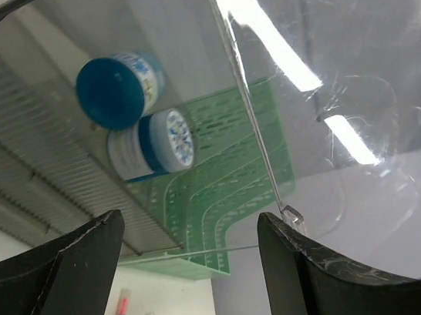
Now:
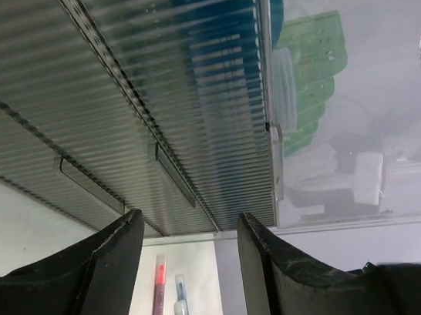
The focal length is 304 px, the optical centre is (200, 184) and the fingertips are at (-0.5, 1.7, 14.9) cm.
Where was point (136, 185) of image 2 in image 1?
[55, 213]
